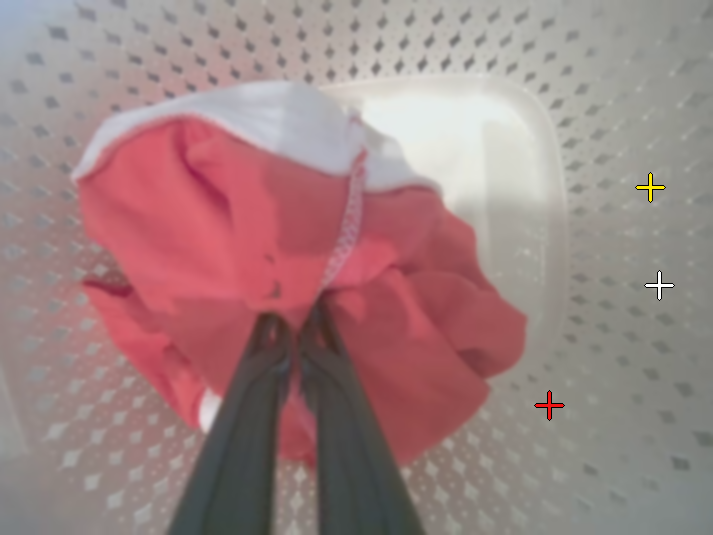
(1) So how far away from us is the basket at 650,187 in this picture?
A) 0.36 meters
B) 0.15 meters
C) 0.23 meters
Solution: B
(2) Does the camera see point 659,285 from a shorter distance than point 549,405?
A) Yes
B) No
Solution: A
